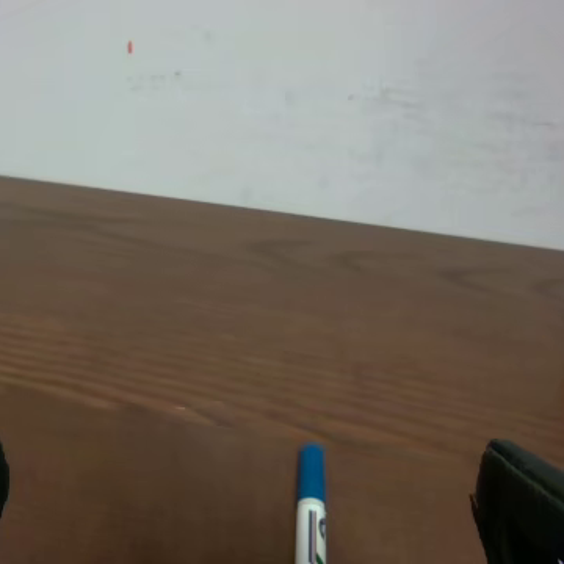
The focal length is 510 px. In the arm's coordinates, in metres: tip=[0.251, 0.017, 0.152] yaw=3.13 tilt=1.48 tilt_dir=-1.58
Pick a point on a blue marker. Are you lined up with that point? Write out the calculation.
Blue marker: at (309, 472)
Spot straight below the gripper: below the picture
Offset right in the picture ≈ 0.053 m
Offset up in the picture ≈ 0.122 m
Picture right, in the arm's axes = (cos(yaw), sin(yaw)) = (cos(3.13), sin(3.13)) = (-1.000, 0.012)
Picture up, in the arm's axes = (-sin(yaw), cos(yaw)) = (-0.012, -1.000)
Move = offset right · picture right + offset up · picture up = 0.053 · (-1.000, 0.012) + 0.122 · (-0.012, -1.000) = (-0.054, -0.121) m
Goal = tip + move = (0.251, 0.017) + (-0.054, -0.121) = (0.197, -0.104) m
Distance to move = √((-0.054)² + (-0.121)²) = 0.133 m
Lined up (within 0.02 m)? 0.133 ≥ 0.02, so no
